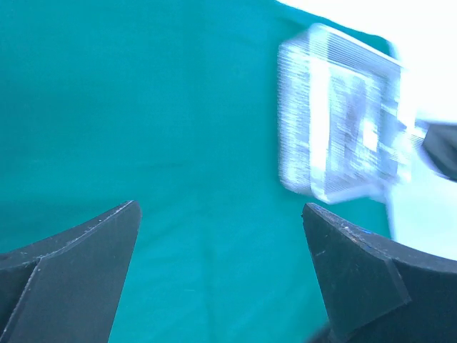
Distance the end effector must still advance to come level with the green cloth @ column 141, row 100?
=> The green cloth is 16.4 cm ahead.
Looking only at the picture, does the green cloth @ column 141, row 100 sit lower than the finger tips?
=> No.
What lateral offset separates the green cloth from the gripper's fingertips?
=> It comes to 8.5 cm to the left.
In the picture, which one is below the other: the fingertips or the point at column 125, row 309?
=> The point at column 125, row 309 appears below the fingertips in the picture.
